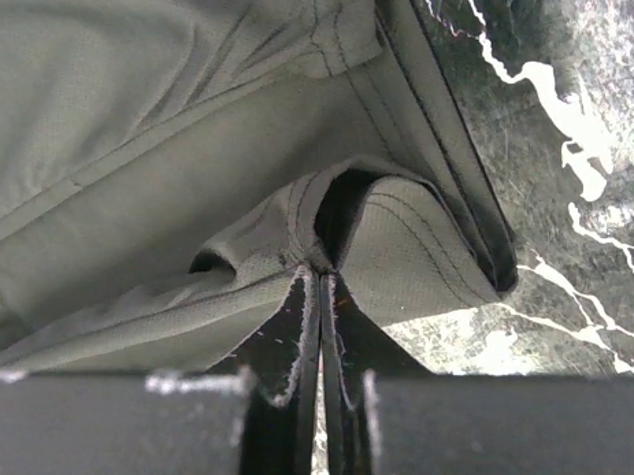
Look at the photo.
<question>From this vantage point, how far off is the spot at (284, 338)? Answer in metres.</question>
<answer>I'd estimate 0.096 m.</answer>
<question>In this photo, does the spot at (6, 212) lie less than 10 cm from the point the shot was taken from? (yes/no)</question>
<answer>no</answer>
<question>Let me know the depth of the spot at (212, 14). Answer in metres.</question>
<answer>0.177 m.</answer>
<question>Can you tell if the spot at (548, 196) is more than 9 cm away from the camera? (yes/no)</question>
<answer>yes</answer>
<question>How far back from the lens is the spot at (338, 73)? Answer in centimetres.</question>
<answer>It's about 17.6 cm away.</answer>
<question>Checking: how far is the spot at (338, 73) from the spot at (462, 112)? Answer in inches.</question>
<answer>Straight line: 1.7 in.</answer>
